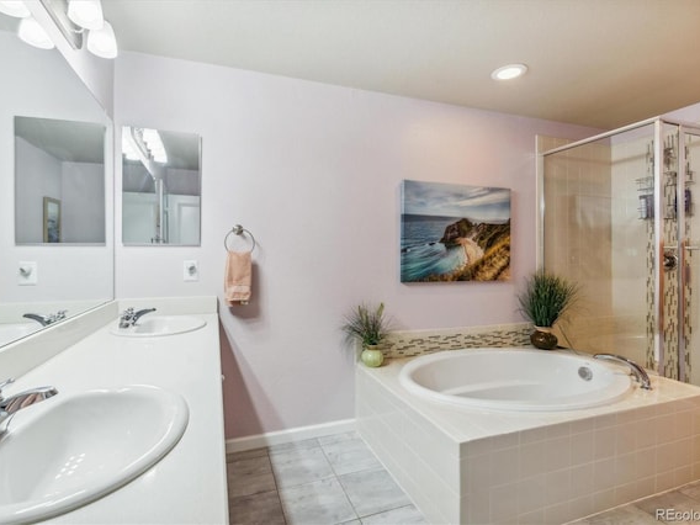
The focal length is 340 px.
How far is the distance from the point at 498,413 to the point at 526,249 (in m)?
1.68

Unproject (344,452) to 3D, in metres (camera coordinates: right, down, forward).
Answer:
(-0.04, 1.16, 2.10)

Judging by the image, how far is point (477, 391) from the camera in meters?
2.38

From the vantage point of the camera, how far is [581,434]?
154cm

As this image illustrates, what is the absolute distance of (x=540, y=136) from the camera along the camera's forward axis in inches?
113

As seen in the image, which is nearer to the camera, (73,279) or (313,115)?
(73,279)

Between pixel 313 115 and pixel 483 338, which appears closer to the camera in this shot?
pixel 313 115

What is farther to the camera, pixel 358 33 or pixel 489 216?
pixel 489 216

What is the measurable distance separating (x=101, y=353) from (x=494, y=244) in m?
2.54

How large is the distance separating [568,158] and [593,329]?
1397mm

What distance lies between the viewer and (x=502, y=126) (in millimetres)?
2744

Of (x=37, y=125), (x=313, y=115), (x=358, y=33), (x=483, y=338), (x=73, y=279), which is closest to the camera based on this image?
(x=37, y=125)

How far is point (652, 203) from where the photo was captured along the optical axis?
2421 mm

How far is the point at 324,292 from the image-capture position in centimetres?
228

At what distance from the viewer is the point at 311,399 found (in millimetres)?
2269

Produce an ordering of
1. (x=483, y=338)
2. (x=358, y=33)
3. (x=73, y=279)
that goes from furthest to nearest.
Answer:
(x=483, y=338), (x=358, y=33), (x=73, y=279)

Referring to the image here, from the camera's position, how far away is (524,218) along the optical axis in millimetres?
2837

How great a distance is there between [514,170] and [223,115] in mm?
2212

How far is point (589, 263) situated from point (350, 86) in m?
2.35

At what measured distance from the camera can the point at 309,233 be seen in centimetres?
224

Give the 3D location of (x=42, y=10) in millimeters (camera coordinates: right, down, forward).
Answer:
(-1097, -898, 1199)

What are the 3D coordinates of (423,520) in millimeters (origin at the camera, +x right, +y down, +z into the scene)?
(329, 1166, 1565)

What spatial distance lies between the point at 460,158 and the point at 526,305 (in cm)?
129
